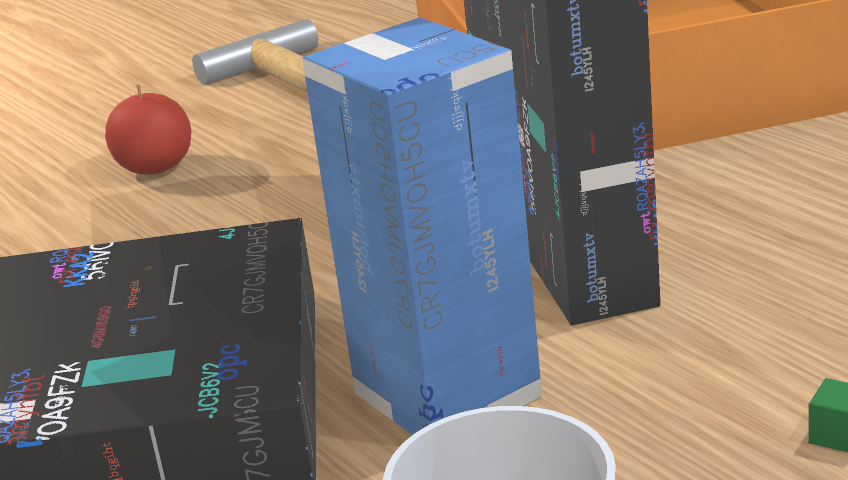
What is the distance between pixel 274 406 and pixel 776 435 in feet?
0.810

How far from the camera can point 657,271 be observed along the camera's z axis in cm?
84.3

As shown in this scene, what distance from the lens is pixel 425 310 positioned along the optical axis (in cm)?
71.8

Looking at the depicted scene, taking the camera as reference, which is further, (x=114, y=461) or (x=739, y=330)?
(x=739, y=330)

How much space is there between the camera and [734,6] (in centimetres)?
127.9

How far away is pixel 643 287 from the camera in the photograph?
845 mm

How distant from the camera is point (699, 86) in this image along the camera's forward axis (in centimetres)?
103.0

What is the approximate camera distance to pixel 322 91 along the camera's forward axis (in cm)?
71.4

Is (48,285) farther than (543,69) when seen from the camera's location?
Yes

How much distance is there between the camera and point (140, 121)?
3.509ft

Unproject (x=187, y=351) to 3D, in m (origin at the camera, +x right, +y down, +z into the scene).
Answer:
(-0.121, 0.057, 0.760)

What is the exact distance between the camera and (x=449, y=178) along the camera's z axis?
0.700 meters

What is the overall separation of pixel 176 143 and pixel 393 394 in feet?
1.262

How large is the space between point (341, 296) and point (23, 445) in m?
0.178

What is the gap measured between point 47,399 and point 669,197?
43.7 cm

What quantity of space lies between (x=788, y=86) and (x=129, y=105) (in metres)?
0.472

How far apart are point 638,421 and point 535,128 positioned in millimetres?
180

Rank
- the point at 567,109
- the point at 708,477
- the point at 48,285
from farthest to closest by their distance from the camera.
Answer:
the point at 48,285 > the point at 567,109 > the point at 708,477

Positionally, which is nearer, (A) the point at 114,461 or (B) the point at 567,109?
(A) the point at 114,461

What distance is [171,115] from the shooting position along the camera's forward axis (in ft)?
3.541

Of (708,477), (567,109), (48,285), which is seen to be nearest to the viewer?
(708,477)

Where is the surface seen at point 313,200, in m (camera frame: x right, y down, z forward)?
(-0.077, -0.027, 1.033)

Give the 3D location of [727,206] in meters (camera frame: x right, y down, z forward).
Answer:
(0.195, -0.022, 0.956)
